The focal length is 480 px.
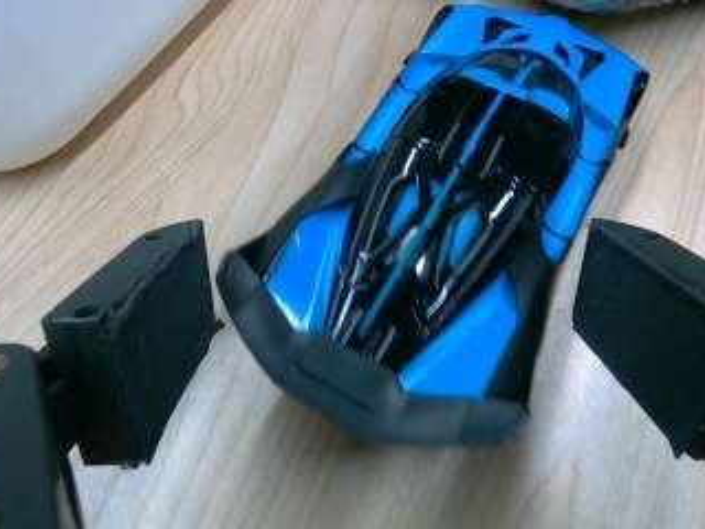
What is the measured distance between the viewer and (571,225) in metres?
0.117

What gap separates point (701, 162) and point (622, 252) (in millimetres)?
96

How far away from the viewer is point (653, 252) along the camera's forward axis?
0.081 meters

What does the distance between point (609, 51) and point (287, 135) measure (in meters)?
0.104

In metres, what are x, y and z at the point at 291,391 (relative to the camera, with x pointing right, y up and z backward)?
(-0.012, -0.025, -0.094)

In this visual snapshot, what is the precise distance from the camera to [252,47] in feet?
0.600

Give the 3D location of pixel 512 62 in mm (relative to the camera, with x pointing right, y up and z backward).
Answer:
(46, 58, -136)

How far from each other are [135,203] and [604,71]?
14.8 centimetres

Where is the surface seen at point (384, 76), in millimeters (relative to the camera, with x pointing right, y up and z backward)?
(12, 68, -173)

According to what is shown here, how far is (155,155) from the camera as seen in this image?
0.161 metres

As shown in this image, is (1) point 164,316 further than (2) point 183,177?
No

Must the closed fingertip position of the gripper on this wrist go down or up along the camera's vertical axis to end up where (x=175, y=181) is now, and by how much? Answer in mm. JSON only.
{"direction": "up", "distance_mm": 22}

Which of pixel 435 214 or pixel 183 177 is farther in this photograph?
pixel 183 177

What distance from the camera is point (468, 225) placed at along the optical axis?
0.112 meters

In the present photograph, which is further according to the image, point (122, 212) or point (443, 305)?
point (122, 212)

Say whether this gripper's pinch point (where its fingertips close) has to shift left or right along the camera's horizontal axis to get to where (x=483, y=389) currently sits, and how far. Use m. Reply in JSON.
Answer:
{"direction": "right", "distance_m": 0.019}

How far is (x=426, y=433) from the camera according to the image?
0.091m

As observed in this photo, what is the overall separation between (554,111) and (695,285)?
0.072 meters

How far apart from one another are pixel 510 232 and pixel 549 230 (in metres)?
0.011

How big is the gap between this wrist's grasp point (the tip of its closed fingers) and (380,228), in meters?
0.007

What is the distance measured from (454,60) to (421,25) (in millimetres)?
58

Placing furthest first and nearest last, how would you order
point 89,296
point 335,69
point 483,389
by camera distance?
point 335,69
point 483,389
point 89,296

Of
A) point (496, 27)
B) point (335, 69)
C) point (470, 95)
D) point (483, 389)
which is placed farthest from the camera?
point (335, 69)

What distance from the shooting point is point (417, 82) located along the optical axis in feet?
0.435

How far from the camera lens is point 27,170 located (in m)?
0.160

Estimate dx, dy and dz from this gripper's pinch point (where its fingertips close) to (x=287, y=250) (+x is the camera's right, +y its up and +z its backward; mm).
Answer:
(-23, -1, -3)

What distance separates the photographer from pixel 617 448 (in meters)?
0.113
